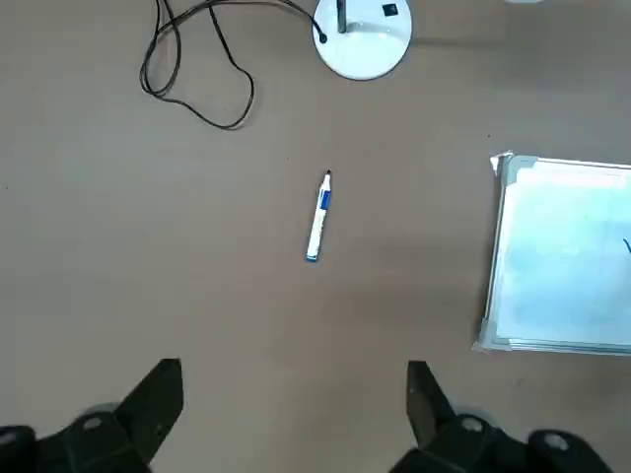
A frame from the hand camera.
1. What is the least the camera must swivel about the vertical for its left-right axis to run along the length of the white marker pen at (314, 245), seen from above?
~78 degrees.
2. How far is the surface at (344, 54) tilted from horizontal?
~7 degrees.
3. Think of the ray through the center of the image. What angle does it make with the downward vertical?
~5 degrees.
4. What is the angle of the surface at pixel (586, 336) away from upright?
~89 degrees.
